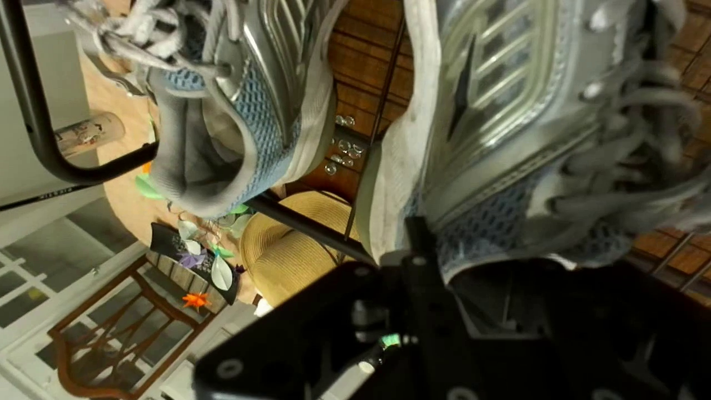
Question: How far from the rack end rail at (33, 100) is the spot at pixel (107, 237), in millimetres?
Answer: 2209

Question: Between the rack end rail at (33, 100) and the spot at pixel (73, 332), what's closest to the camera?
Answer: rack end rail at (33, 100)

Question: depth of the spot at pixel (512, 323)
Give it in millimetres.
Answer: 100

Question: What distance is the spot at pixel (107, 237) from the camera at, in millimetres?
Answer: 2150

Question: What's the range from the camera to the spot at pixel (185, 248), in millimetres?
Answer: 987

